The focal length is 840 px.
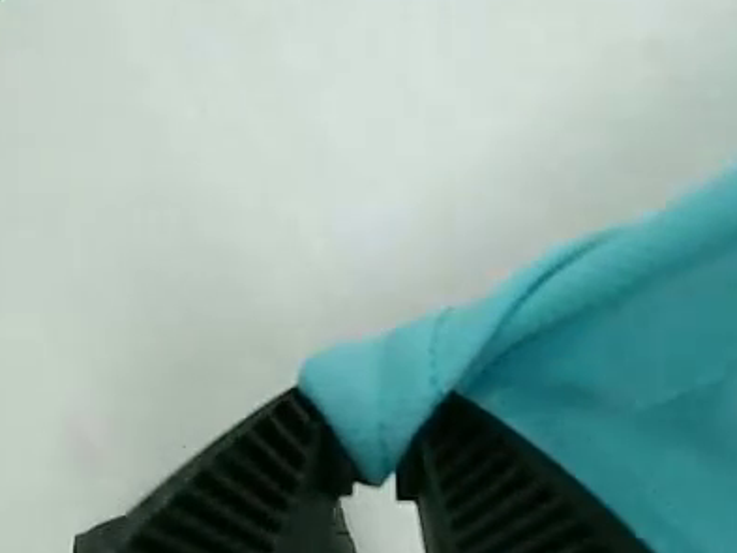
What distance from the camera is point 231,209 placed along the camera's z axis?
0.881 feet

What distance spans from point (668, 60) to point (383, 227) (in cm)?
8.8

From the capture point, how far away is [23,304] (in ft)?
1.02

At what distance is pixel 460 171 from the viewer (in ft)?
0.76

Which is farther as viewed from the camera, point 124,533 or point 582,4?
point 582,4

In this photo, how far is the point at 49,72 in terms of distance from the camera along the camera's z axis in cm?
31.5

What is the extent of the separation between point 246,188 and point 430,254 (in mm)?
67

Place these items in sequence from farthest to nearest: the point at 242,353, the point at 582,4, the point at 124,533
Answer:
the point at 242,353
the point at 582,4
the point at 124,533

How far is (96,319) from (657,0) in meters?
0.20

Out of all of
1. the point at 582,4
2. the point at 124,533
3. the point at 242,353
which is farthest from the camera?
the point at 242,353

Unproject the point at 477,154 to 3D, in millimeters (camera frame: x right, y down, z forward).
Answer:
(30, -33, 228)

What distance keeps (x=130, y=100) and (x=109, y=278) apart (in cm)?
6.1

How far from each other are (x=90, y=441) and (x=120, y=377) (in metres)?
0.03

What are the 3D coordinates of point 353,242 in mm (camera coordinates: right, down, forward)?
(-4, -10, 246)

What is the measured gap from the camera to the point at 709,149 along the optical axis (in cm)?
19.8

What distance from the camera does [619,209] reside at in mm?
208

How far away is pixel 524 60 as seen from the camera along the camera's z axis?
0.22 m

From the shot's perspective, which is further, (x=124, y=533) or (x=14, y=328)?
(x=14, y=328)

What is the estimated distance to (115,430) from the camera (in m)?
0.29

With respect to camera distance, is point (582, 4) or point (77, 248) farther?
point (77, 248)

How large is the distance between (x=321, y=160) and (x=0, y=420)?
15.7 centimetres

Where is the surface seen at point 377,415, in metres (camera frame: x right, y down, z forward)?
(0.001, 0.020, 0.120)

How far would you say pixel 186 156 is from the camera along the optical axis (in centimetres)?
27.9
